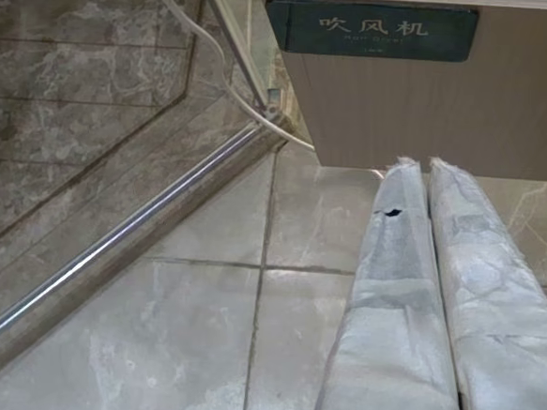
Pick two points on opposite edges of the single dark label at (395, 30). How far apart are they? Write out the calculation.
True size ≈ 9.6 cm
Edges: (271, 24), (475, 35)
Apparent size = √((475 - 271)² + (35 - 24)²) = 204 px
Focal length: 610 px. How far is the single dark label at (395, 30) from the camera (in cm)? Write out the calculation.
Distance = focal length × true size / apparent size = 610 × 9.6 / 204 = 28.7 cm
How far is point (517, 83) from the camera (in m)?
0.337
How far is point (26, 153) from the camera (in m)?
0.716
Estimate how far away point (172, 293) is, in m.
0.690
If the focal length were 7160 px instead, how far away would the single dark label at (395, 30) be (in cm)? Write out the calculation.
Distance = focal length × true size / apparent size = 7160 × 9.6 / 204 = 336.9 cm
